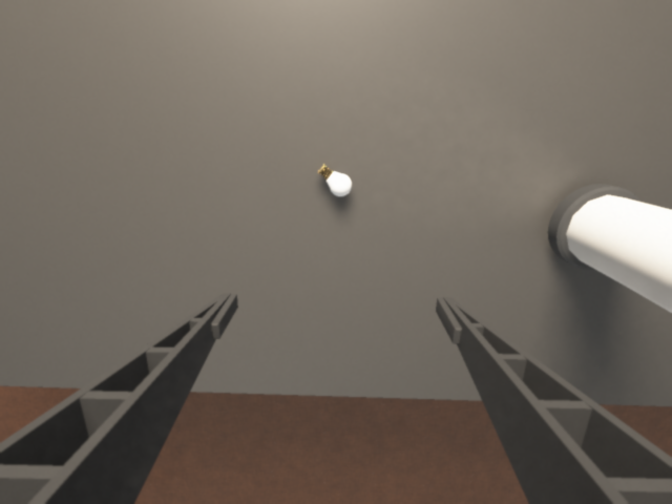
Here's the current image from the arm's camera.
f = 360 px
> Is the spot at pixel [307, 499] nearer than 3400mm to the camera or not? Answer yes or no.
Yes
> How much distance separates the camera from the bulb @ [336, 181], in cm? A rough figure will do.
36cm
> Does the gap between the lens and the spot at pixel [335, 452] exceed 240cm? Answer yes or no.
No
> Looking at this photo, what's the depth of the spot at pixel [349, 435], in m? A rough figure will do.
1.46m
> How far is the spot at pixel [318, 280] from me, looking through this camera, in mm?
417mm
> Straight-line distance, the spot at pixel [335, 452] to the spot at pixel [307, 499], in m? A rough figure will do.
0.29m
